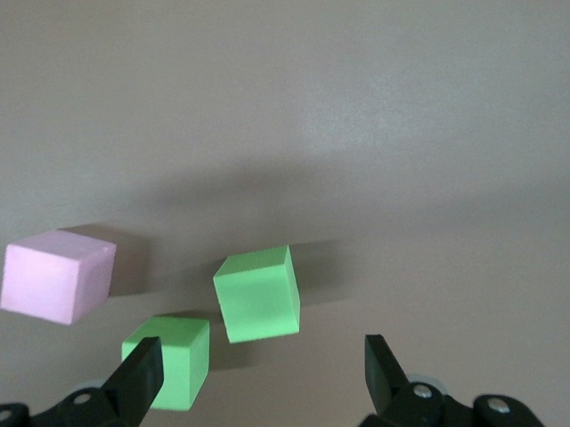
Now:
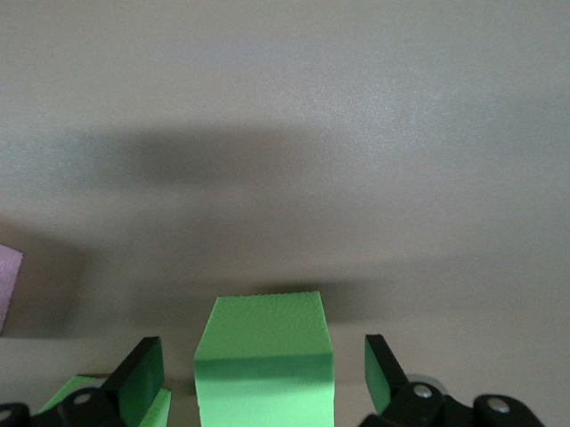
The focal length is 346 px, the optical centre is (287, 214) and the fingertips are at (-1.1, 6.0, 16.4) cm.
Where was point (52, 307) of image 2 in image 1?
[135, 274]
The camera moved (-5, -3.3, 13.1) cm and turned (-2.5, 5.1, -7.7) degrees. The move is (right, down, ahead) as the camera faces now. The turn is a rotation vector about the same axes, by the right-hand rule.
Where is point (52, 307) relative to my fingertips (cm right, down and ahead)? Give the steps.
Same point in image 1: (135, 274)
Lens distortion: small
With the camera's turn undone = (135, 274) rotated by (2.5, -5.1, 7.7) degrees = (92, 237)
Parallax in y = 237 − 307 = -70 px
Pixels from centre = 237 − 214 = 23 px
Depth = (focal length × move down − pixels from centre × move ahead) ÷ parallax = (346 × (-3.3) − 23 × 13.1) ÷ (-70) = (-1141.8 − 301.3) ÷ (-70) = -1443.1 ÷ (-70) = 20.6 cm
Right of the camera ≈ -14.2 cm
Down from the camera ≈ 5.6 cm
From the fingertips = (right, down, depth) − fingertips = (-14.2, 5.6, 20.6) − (-1.1, 6.0, 16.4) = (-13.1, -0.4, 4.2) cm
Between the fingers? no
